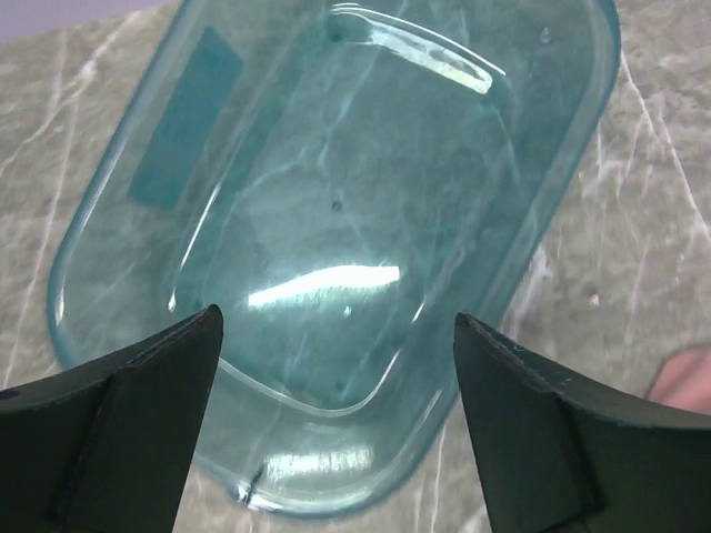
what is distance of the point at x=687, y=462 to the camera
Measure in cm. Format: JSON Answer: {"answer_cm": 4.7}
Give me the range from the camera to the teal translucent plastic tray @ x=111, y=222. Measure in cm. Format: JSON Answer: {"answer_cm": 35.2}
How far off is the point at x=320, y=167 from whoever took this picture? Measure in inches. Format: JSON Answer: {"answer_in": 13.2}
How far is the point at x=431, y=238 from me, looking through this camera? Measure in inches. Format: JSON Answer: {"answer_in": 12.7}
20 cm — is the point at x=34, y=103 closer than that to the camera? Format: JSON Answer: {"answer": false}
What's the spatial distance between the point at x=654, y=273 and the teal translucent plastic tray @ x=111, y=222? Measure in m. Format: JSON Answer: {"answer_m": 0.415}
